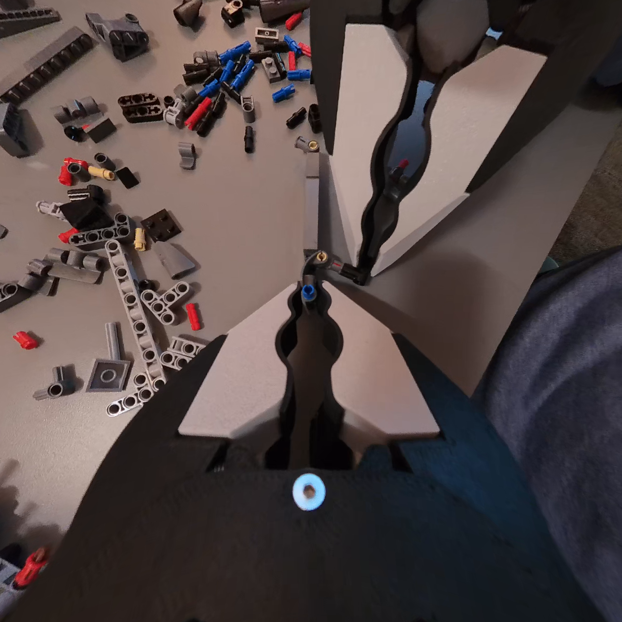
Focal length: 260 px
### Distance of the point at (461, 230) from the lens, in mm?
175

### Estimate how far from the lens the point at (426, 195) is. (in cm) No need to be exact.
11

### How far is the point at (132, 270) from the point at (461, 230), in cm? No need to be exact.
21

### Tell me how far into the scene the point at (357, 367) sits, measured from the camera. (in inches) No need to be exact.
3

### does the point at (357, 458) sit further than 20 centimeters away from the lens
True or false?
False.

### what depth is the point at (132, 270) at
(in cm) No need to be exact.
15

